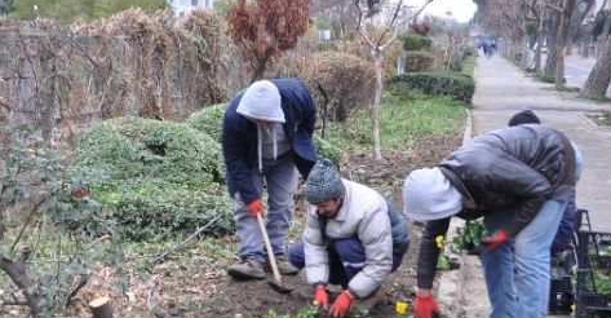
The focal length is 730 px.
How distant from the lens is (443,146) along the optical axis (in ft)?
39.5

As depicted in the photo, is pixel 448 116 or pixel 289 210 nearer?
pixel 289 210

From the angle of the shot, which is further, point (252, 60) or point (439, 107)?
point (439, 107)

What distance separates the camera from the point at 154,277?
205 inches

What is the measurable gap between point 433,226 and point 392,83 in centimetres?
1740

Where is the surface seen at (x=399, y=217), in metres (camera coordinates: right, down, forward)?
(0.59, 0.37, 4.62)

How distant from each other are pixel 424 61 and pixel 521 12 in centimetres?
2537

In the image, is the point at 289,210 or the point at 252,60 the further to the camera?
the point at 252,60

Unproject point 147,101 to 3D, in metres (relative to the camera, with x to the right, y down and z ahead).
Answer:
(-2.25, -0.82, 10.41)

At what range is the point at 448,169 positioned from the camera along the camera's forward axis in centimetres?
366

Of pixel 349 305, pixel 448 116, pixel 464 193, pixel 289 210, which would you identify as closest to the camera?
pixel 464 193

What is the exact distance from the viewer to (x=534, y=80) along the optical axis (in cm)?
3666

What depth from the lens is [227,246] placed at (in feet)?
20.0

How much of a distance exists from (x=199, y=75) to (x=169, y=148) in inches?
191

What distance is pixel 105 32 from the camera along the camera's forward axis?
30.6 ft

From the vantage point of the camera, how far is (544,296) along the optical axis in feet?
12.7

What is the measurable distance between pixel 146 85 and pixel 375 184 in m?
3.68

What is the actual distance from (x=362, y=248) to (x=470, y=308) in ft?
3.94

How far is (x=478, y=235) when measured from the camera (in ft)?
13.1

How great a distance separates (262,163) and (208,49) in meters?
7.44

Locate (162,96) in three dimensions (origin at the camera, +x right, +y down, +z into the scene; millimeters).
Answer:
(-2111, -923, 10716)

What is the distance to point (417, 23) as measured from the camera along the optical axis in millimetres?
32651

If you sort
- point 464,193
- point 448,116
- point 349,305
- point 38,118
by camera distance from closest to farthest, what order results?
point 464,193 < point 349,305 < point 38,118 < point 448,116
